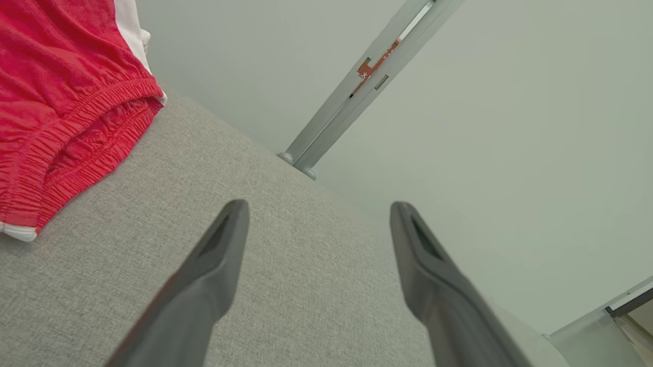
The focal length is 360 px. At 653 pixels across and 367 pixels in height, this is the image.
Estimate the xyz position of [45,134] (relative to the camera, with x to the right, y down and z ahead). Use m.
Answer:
(-0.178, -0.032, 0.212)

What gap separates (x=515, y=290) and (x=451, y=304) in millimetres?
1123

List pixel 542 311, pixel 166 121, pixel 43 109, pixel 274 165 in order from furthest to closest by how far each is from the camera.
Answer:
pixel 542 311, pixel 274 165, pixel 166 121, pixel 43 109

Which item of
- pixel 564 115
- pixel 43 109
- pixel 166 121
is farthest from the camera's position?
pixel 564 115

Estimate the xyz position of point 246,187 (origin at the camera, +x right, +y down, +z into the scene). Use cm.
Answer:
(-8.1, 0.4, 35.4)

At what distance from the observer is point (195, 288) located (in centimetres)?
7.3

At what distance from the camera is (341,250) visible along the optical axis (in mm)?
388

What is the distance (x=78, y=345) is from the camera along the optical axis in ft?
0.554

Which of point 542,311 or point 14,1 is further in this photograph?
point 542,311

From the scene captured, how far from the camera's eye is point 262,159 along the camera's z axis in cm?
43.1

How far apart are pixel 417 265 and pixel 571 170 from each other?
36.26 inches

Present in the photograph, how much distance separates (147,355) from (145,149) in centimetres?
27.7

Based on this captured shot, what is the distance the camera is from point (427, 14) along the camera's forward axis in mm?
659

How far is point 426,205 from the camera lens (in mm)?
868

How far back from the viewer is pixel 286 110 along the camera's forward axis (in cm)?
74.8

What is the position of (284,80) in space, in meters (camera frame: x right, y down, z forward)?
(-0.085, -0.208, 0.715)

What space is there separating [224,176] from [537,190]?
78.6cm

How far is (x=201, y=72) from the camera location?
704mm

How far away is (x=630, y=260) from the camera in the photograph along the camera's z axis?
97.5 centimetres

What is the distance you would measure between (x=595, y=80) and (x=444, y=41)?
0.324 meters

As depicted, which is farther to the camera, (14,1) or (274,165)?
(274,165)

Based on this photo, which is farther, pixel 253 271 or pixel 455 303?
pixel 253 271

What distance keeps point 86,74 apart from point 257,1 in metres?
0.467
